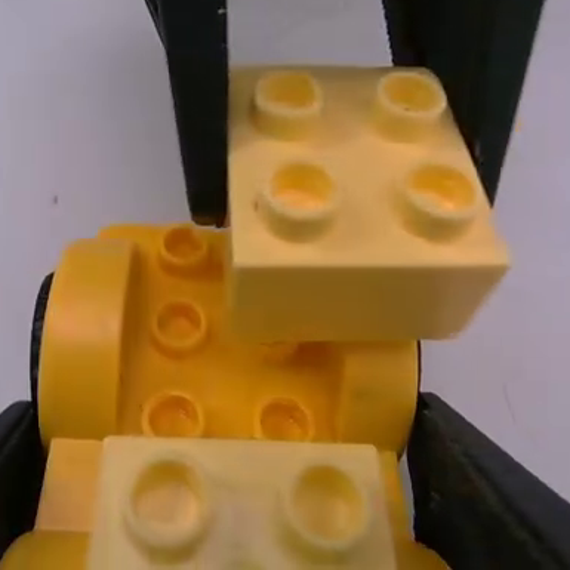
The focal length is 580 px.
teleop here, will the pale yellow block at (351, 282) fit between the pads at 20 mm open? no
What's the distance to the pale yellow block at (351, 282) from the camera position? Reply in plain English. From the lens, the pale yellow block at (351, 282) is about 69 mm away.
